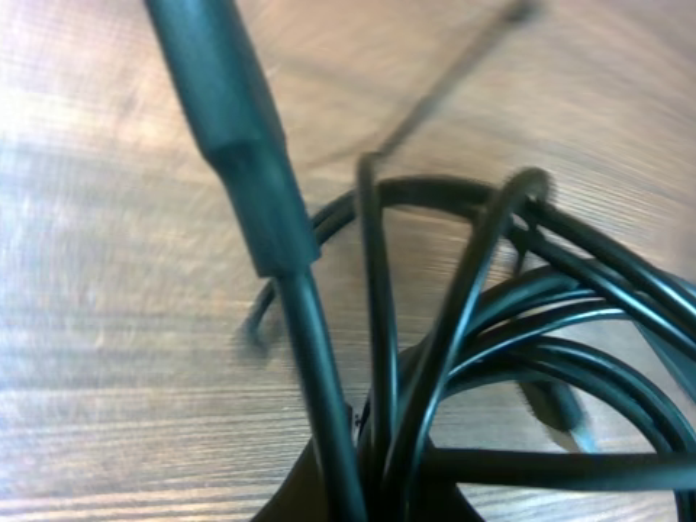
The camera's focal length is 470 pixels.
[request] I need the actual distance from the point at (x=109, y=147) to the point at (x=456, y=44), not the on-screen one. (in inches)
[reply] 6.5 in
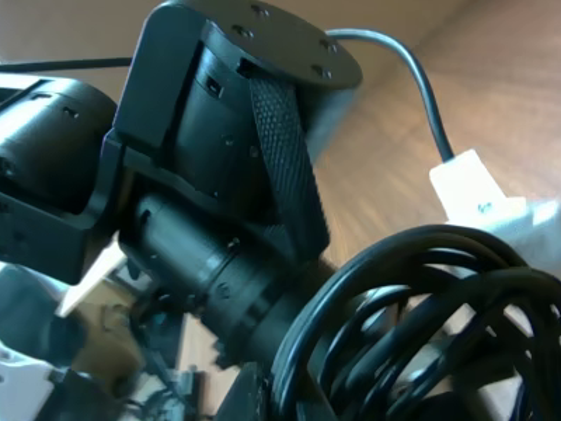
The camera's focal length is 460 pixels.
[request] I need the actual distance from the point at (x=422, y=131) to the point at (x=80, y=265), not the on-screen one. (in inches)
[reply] 19.1 in
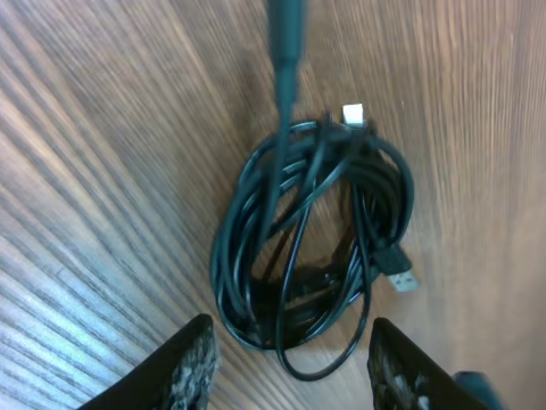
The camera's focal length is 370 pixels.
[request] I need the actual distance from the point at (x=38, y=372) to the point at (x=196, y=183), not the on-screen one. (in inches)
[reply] 4.2 in
